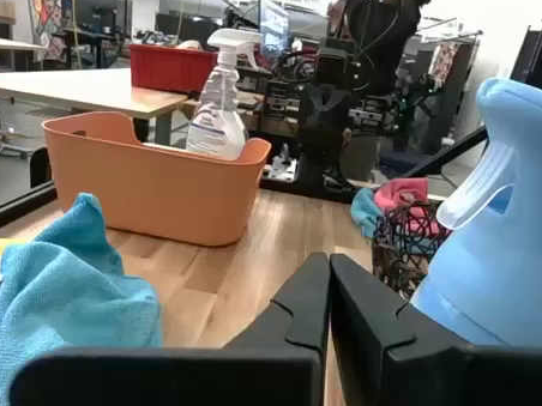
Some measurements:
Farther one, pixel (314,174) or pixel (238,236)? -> pixel (314,174)
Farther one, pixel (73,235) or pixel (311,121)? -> pixel (311,121)
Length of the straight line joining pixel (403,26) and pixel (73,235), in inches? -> 21.4 in
